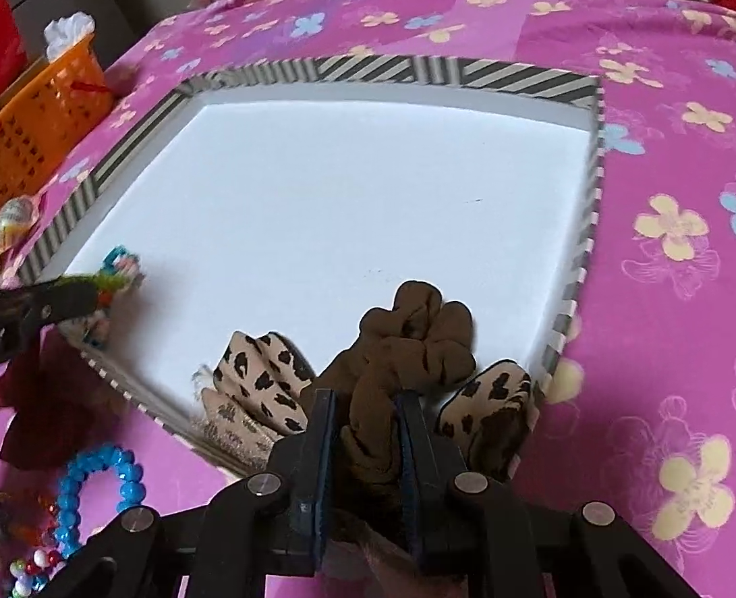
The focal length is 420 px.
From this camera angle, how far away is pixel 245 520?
2.51 inches

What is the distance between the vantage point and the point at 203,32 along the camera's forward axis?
1.731 ft

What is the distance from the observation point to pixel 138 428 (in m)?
0.171

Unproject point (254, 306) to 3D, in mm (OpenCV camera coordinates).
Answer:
(-53, 3, 190)

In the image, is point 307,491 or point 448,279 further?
point 448,279

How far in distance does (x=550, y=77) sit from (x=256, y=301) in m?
0.192

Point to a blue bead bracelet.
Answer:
(98, 478)

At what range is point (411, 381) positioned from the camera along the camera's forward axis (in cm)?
12.5

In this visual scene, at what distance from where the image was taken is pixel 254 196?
236 millimetres

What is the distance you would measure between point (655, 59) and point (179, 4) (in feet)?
5.082

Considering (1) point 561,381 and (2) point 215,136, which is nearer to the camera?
(1) point 561,381

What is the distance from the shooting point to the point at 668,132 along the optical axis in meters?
0.192

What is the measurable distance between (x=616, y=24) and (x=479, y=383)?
0.351 metres

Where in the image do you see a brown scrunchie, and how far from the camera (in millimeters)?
(415,322), 144 millimeters

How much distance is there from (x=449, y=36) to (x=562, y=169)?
0.576 feet

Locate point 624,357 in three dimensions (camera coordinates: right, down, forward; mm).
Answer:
(98, 22, 136)

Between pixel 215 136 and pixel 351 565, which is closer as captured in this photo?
pixel 351 565

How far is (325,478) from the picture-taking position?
3.15 inches

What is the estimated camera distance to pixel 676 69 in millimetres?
227
